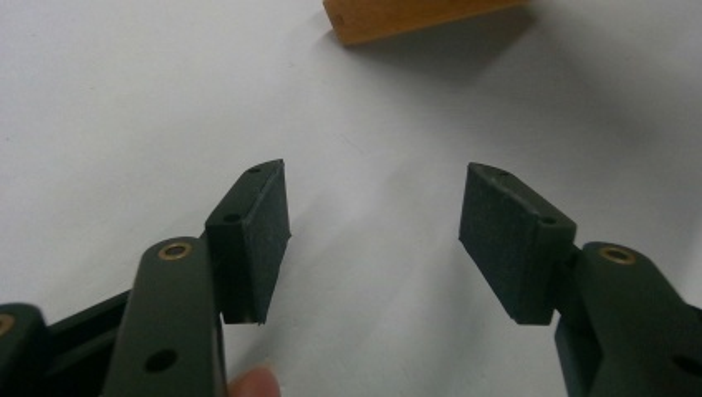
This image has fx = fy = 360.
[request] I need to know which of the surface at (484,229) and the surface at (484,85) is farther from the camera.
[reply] surface at (484,85)
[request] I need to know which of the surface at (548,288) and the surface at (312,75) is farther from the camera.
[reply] surface at (312,75)
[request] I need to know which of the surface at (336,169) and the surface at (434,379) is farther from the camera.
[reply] surface at (336,169)
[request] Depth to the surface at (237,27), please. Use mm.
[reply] 164
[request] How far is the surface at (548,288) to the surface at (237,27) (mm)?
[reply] 162
